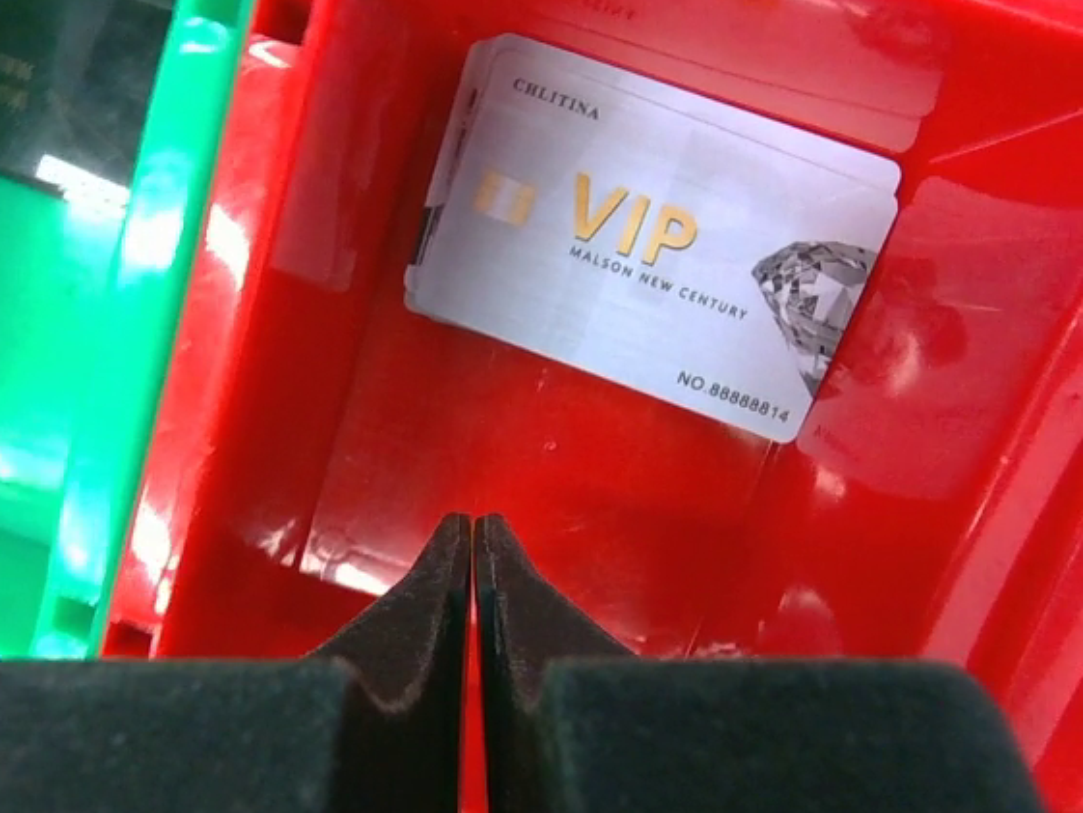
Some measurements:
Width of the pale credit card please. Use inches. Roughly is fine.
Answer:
2 in.
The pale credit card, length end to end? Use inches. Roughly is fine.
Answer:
3 in.
